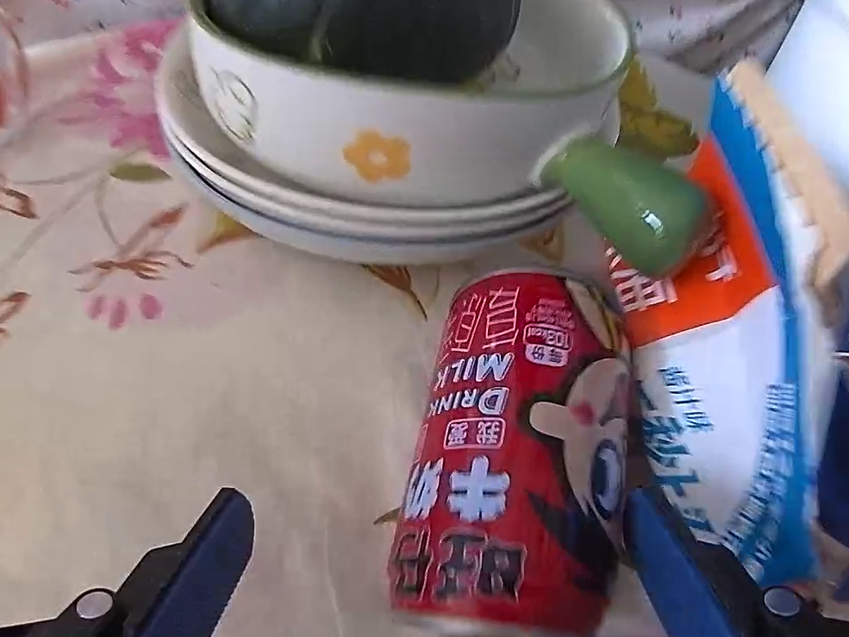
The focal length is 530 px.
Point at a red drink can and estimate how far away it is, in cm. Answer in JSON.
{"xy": [508, 529], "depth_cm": 9.6}
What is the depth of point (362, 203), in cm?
13.9
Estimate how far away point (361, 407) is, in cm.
15.5
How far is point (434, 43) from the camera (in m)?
0.126
